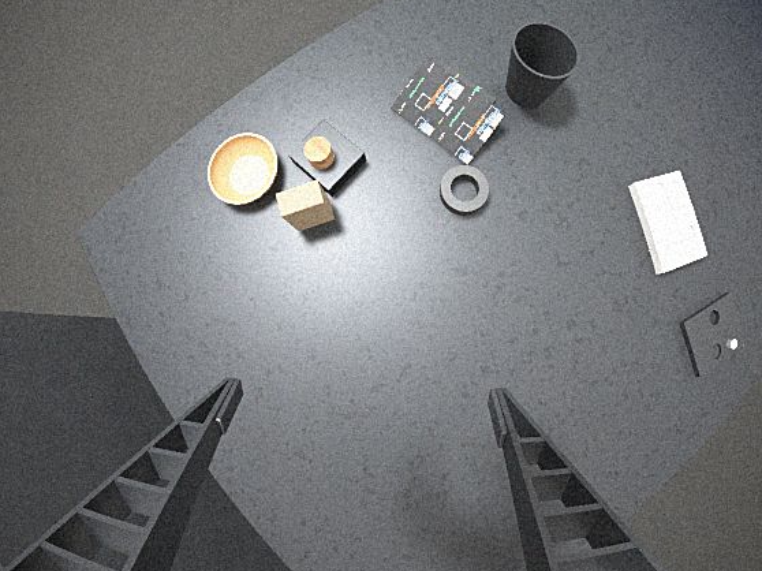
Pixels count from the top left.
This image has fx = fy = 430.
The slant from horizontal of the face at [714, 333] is 0 degrees.
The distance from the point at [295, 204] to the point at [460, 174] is 185 millimetres.
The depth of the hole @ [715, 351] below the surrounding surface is 4 millimetres.
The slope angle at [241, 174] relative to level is 0 degrees.
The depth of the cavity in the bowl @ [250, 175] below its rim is 25 millimetres.
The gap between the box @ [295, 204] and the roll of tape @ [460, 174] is 122 millimetres.
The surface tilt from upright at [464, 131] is 65 degrees.
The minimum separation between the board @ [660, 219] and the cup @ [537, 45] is 148 millimetres.
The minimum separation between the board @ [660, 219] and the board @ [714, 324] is 61 millimetres.
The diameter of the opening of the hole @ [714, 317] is 19 millimetres.
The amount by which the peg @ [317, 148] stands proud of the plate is 25 millimetres.
